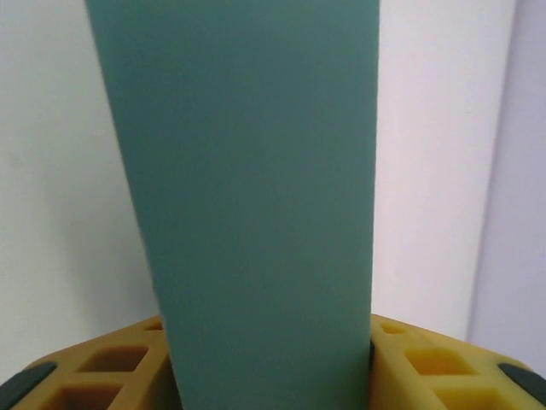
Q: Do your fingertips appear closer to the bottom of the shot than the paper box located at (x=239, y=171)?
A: yes
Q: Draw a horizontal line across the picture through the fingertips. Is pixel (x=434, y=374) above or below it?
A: below
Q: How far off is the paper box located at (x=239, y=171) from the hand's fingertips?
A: approx. 5.8 cm
